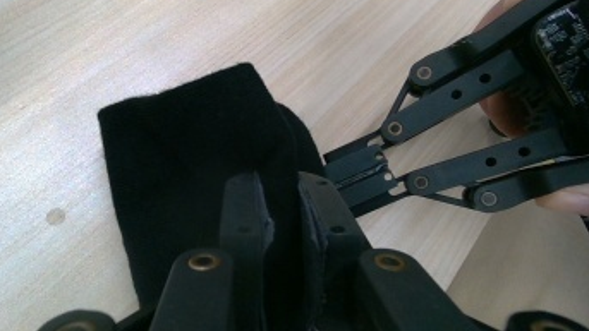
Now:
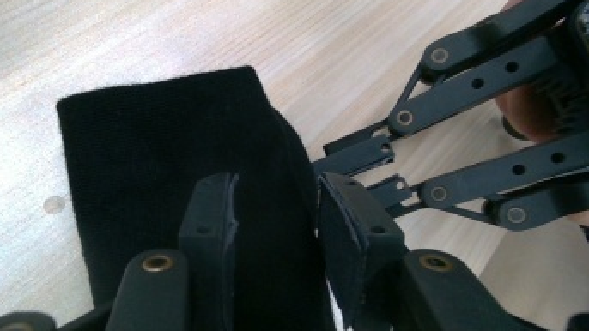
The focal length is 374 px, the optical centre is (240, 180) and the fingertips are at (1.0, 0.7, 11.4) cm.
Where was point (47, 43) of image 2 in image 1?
[42, 69]
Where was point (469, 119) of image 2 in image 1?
[460, 119]
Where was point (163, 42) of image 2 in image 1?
[150, 60]
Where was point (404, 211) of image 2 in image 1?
[392, 199]
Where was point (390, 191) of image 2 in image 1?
[378, 182]
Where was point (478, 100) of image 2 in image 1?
[457, 109]
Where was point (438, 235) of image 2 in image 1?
[427, 220]
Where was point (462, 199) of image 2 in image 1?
[442, 187]
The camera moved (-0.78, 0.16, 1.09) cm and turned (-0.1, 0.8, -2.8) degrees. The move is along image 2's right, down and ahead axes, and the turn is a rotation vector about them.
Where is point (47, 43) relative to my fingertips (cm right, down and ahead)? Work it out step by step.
Match in image 1: (42, 69)
Lens distortion: small
With the camera's turn undone = (42, 69) rotated by (0.1, -0.8, 2.8) degrees = (41, 58)
Parallax in y = 58 - 43 = 15 px
Pixels from centre = 58 - 180 = -122 px
Depth = (focal length · move down - pixels from centre · move ahead) / parallax = (374 · 0.16 - (-122) · 1.09) / 15 = (59.84 - (-132.98)) / 15 = 192.82 / 15 = 12.9 cm
Right of the camera = (x - centre x) · depth / focal length = (47 - 240) · 12.9 / 374 = -6.7 cm
Down from the camera = (y - centre y) · depth / focal length = (43 - 180) · 12.9 / 374 = -4.7 cm
Offset = (right, down, depth) - fingertips = (-6.7, -4.7, 12.9) - (1.0, 0.7, 11.4) = (-7.7, -5.4, 1.5) cm
Would the fingertips close on that exact spot? no
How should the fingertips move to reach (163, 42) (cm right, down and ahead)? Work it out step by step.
Match in image 1: (150, 60)
Lens distortion: small
With the camera's turn undone = (150, 60) rotated by (0.1, -0.8, 2.8) degrees = (150, 54)
Parallax in x = 150 - 163 = -13 px
Pixels from centre = 150 - 240 = -90 px
Depth = (focal length · move right - pixels from centre · move ahead) / parallax = (374 · (-0.78) - (-90) · 1.09) / (-13) = (-291.72 - (-98.1)) / (-13) = -193.62 / (-13) = 14.9 cm
Right of the camera = (x - centre x) · depth / focal length = (163 - 240) · 14.9 / 374 = -3.1 cm
Down from the camera = (y - centre y) · depth / focal length = (42 - 180) · 14.9 / 374 = -5.5 cm
Offset = (right, down, depth) - fingertips = (-3.1, -5.5, 14.9) - (1.0, 0.7, 11.4) = (-4.1, -6.2, 3.5) cm
Would the fingertips close on that exact spot? no
